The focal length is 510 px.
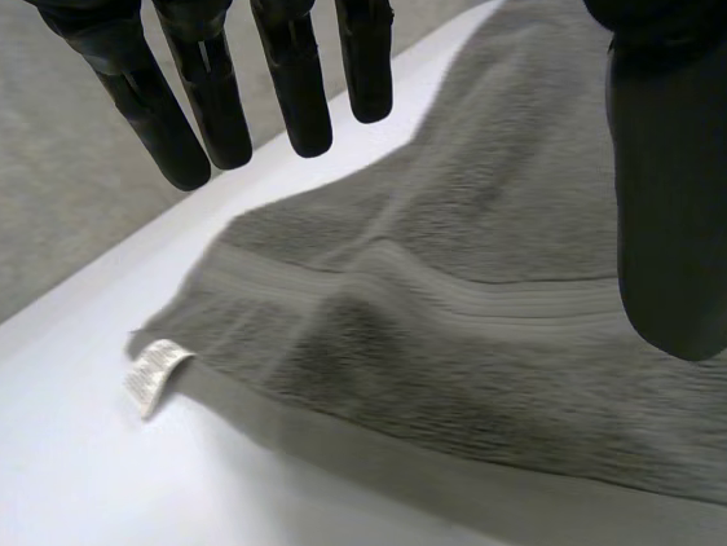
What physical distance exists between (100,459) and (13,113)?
0.478m

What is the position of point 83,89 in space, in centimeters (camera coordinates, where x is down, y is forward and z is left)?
(-22.1, 61.1, 33.8)

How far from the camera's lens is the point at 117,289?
51.8cm

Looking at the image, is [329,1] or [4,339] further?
[329,1]

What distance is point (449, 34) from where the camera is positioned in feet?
2.827

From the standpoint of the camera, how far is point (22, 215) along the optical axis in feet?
1.953

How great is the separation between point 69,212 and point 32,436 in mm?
364

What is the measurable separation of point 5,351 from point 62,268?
0.471 ft

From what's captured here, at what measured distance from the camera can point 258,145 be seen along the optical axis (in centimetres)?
75.2

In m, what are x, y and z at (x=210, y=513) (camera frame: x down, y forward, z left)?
(0.104, 0.220, 0.066)

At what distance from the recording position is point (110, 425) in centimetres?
31.0

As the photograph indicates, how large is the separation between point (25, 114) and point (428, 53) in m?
0.567

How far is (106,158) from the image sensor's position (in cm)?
63.7

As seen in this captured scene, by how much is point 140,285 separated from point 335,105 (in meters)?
0.418

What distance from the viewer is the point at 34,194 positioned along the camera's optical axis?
599 millimetres

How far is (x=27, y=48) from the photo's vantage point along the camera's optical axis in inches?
22.57

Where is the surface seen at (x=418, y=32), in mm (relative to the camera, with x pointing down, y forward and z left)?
(-424, 890, -97)

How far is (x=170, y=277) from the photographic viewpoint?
0.481 metres

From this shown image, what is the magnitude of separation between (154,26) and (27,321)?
15.38 inches
